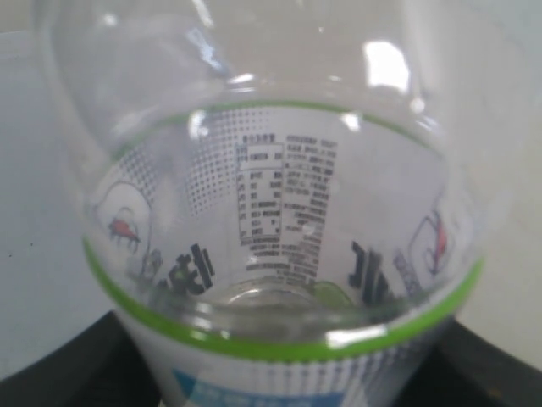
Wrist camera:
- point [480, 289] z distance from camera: 24 cm
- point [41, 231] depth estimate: 24 cm
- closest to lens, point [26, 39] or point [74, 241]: Point [74, 241]
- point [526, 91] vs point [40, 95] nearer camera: Point [40, 95]
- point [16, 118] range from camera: 30 cm
